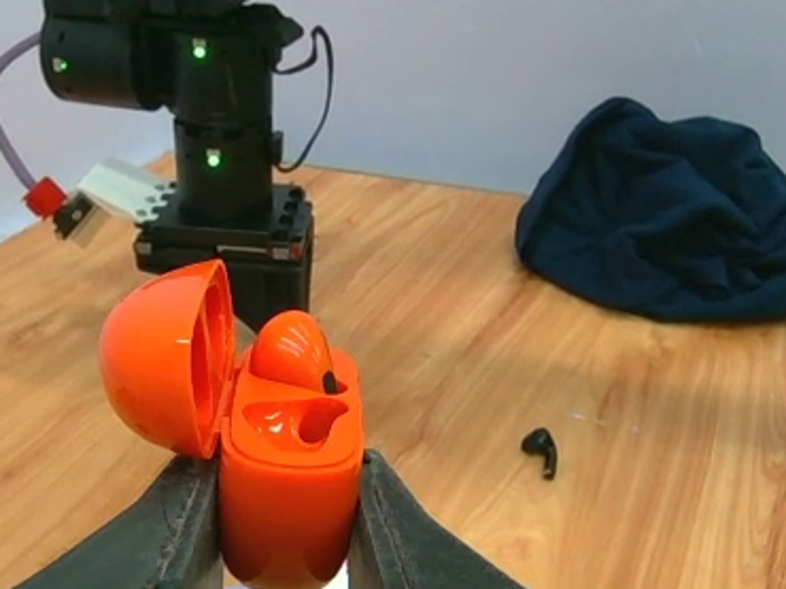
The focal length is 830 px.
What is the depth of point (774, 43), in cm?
65.7
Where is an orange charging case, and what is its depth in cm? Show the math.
Position in the image: (285, 434)
Opposite edges: (158, 279), (347, 543)
Size in the image = √((347 − 158)² + (543 − 279)²) = 325 px
True size ≈ 4.7 cm
Distance from the camera = focal length × true size ÷ size in the image = 830 × 4.7 ÷ 325 = 12.0 cm
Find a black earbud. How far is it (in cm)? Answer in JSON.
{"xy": [540, 443], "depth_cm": 44.1}
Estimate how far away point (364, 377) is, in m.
0.521
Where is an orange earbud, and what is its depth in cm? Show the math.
Position in the image: (289, 354)
Opposite edges: (259, 339), (330, 358)
Size in the image = √((330 − 259)² + (358 − 339)²) = 73 px
True size ≈ 1.2 cm
Distance from the camera = focal length × true size ÷ size in the image = 830 × 1.2 ÷ 73 = 13.6 cm
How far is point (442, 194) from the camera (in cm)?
75.6
